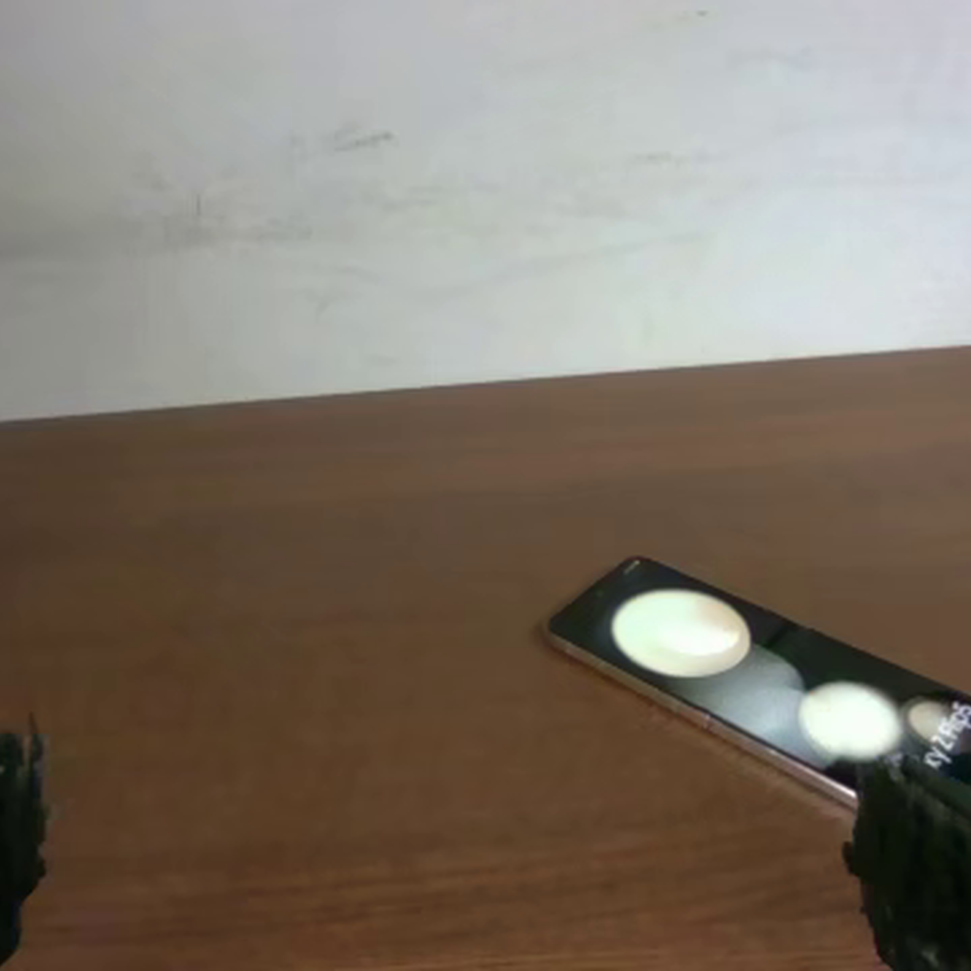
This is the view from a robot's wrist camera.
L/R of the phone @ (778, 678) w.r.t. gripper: Right.
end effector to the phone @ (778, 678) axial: 20.3 centimeters.
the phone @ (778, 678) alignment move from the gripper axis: 12.2 centimeters to the right, 14.5 centimeters down.
